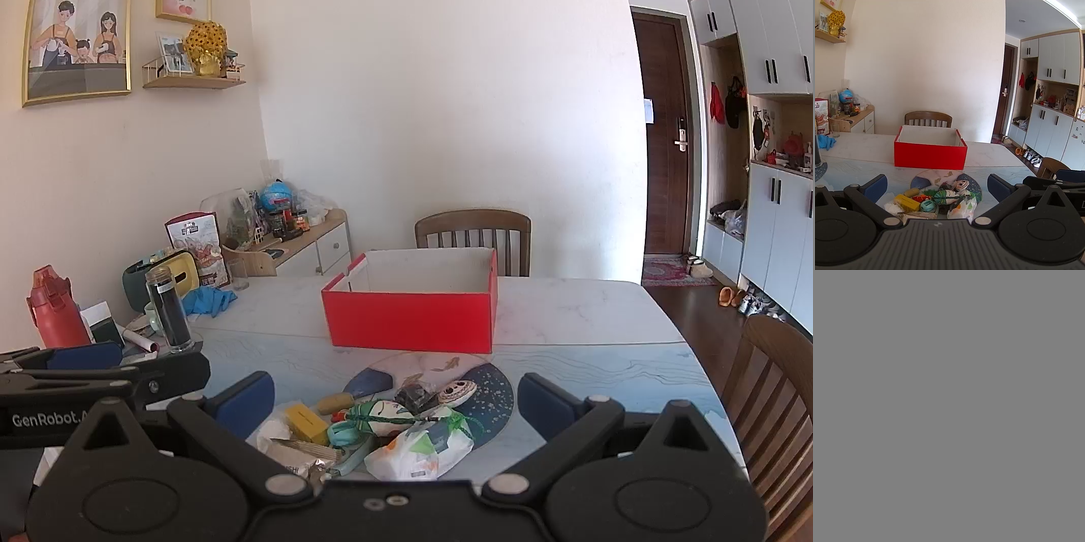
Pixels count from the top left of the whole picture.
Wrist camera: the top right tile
Question: I need to know: is the red open box at pixel x=930, y=157 nearer the camera than the yellow box at pixel x=907, y=202 is? Yes or no?
Answer: no

Question: distance camera the point at x=920, y=154
Answer: 576 millimeters

Question: Less than 210 millimeters from the camera: is that where the green striped pouch at pixel x=946, y=196 is? Yes or no?
Answer: no

Question: Could you work out the distance between the yellow box at pixel x=907, y=202 and the teal case at pixel x=928, y=206?
Answer: 58 millimeters

Question: Looking at this photo, is the point at x=821, y=108 or the white plastic bag at pixel x=963, y=209 farther from where the picture was taken?
Answer: the point at x=821, y=108

